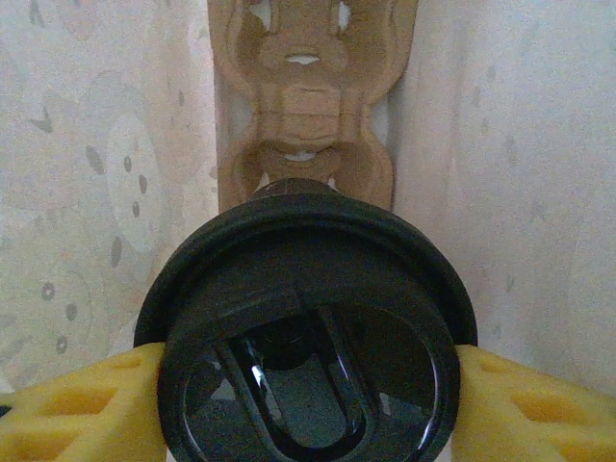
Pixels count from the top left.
Where along the depth axis is the surface at <366, 403>, counting from the camera?

approx. 8.1 centimeters

i need the depth for the surface at <259, 156>

approx. 23.1 centimeters

So how far away from us is the surface at <249, 42> in this picture?

approx. 20.4 centimeters

checking depth order, the surface at <287, 152> or the surface at <318, 415> nearer the camera?

the surface at <318, 415>

